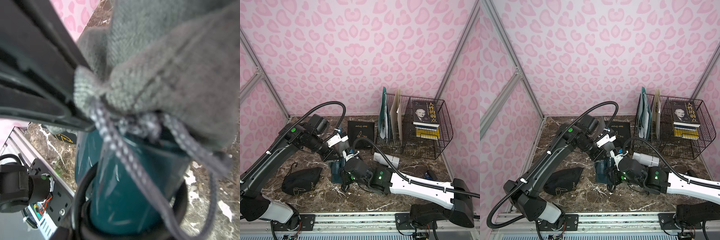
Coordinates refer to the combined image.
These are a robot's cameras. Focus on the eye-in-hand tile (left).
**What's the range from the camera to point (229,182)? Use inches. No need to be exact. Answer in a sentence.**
The camera is 9 inches from point (229,182).

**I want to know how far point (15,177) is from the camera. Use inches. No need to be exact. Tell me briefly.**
11 inches or so.

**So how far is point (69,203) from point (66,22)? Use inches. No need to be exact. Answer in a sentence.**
My estimate is 25 inches.

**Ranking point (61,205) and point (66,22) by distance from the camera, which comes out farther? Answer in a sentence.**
Point (66,22), it's more distant.

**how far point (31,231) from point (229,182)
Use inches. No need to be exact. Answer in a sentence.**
It's about 19 inches.

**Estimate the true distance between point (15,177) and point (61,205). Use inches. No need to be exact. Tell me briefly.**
approx 5 inches

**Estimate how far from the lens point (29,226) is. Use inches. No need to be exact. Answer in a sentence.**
I'd estimate 14 inches.

